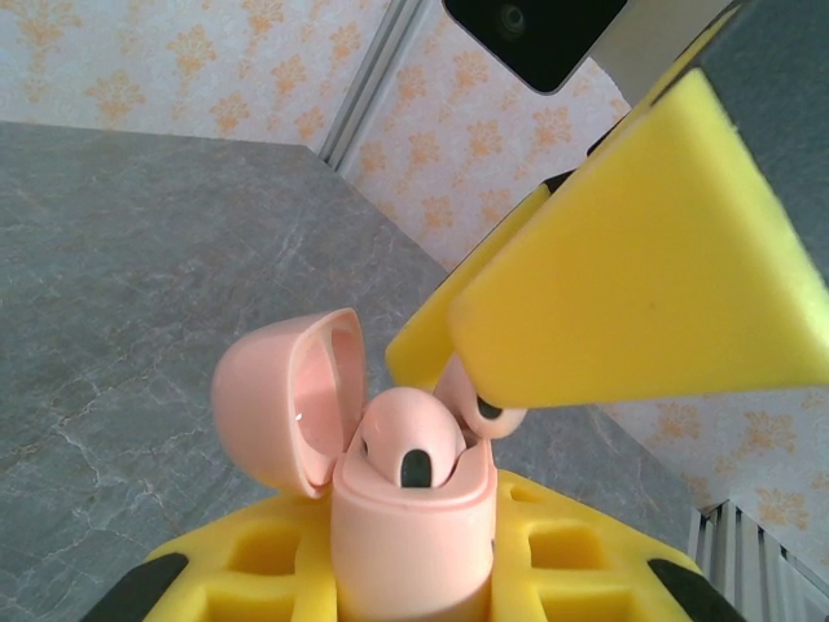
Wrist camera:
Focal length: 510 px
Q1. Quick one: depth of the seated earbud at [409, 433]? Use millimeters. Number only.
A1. 59

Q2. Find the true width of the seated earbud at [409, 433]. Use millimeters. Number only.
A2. 13

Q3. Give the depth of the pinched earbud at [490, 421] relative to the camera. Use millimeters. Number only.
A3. 71

